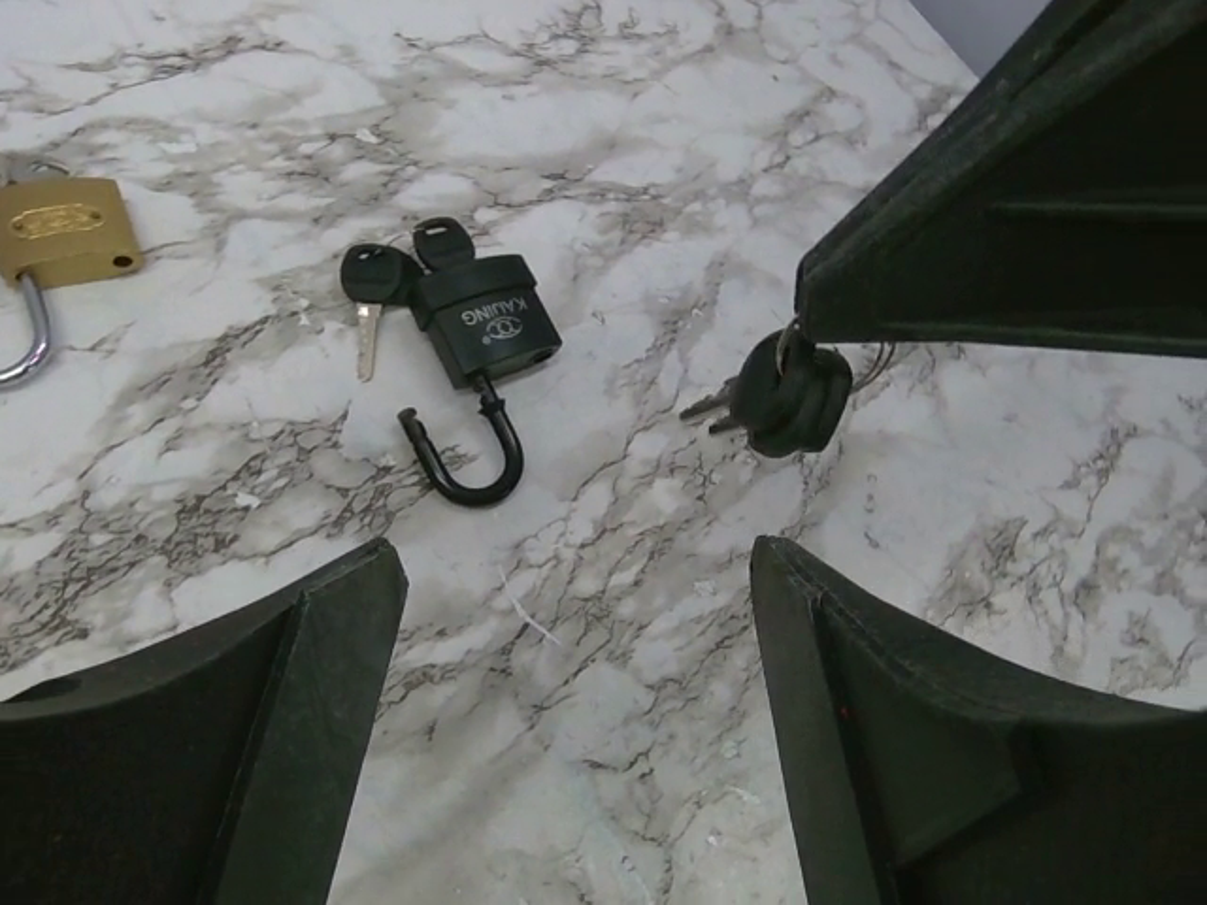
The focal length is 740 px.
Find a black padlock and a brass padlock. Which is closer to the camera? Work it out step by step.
Black padlock: pixel (483, 319), depth ≈ 31.8 cm
Brass padlock: pixel (65, 227), depth ≈ 28.7 cm
Comparison: 28.7 < 31.8
Closer: brass padlock
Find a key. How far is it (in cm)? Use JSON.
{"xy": [380, 274], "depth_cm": 32.6}
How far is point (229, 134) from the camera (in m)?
0.350
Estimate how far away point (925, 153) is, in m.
0.130
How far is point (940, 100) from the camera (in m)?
0.575
